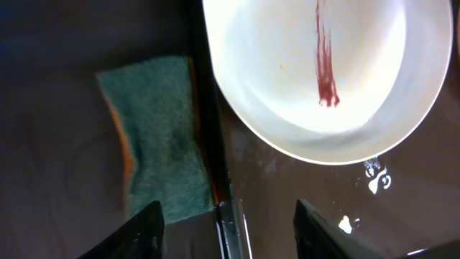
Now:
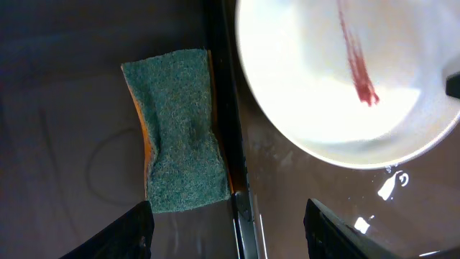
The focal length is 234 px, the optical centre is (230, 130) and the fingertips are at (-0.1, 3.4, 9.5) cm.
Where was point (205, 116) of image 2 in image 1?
[187, 125]
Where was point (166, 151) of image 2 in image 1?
[147, 163]
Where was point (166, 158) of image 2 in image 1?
[147, 170]
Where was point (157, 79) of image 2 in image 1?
[135, 88]
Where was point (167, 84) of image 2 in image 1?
[147, 93]
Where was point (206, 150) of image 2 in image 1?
[189, 160]
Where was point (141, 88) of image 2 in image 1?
[120, 97]
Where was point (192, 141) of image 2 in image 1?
[174, 152]
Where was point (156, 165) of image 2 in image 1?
[136, 177]
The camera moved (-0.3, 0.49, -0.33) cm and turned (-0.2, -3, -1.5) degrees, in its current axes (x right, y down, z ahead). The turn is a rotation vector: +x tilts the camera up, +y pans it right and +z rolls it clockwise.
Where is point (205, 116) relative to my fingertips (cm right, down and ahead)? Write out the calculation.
In image 1: (187, 125)
Lens distortion: small
With the camera's turn undone = (187, 125) rotated by (0.2, 3, 1.5) degrees = (200, 123)
Shift in y = 123 - 116 = 7 px, too small to triangulate
Depth: about 14.5 cm
Right of the camera = (x - centre x) * depth / focal length = (205 - 230) * 14.5 / 234 = -1.5 cm
Down from the camera = (y - centre y) * depth / focal length = (116 - 130) * 14.5 / 234 = -0.9 cm
Offset = (right, down, depth) - fingertips = (-1.5, -0.9, 14.5) - (-0.1, 3.4, 9.5) = (-1.4, -4.3, 5.0) cm
Between the fingers? no
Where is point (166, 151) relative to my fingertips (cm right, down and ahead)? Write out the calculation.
In image 1: (147, 163)
Lens distortion: small
With the camera's turn undone = (147, 163) rotated by (0.2, 3, 1.5) degrees = (160, 160)
Shift in y = 160 - 151 = 9 px, too small to triangulate
Depth: about 14.2 cm
Right of the camera = (x - centre x) * depth / focal length = (166 - 230) * 14.2 / 234 = -3.9 cm
Down from the camera = (y - centre y) * depth / focal length = (151 - 130) * 14.2 / 234 = 1.3 cm
Offset = (right, down, depth) - fingertips = (-3.9, 1.3, 14.2) - (-0.1, 3.4, 9.5) = (-3.8, -2.1, 4.7) cm
Between the fingers? no
